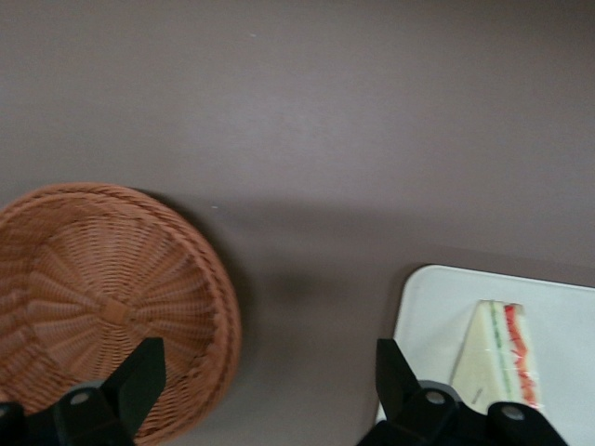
Need depth of the sandwich at [502, 357] from the camera.
Answer: Around 37.9 cm.
How far is it from the tray at [437, 308] over to point [522, 267]?
Answer: Around 10.5 cm.
The sandwich at [502, 357] from the basket at [103, 289], distance?
Answer: Around 44.2 cm.
Can you tell how far the tray at [437, 308] is from the camera?
Answer: Around 40.9 cm.
